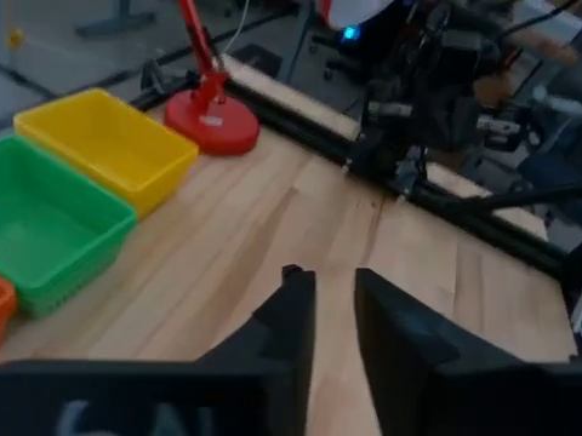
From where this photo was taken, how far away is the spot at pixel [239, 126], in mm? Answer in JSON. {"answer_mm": 622}
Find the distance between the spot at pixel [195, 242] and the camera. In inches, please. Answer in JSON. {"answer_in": 17.9}
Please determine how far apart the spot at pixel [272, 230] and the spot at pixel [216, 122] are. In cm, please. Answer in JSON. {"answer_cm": 21.1}
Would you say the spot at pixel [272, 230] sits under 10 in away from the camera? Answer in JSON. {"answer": false}
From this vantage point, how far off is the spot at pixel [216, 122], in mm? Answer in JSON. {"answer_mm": 610}
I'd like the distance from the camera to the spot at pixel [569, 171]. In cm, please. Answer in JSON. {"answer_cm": 207.9}
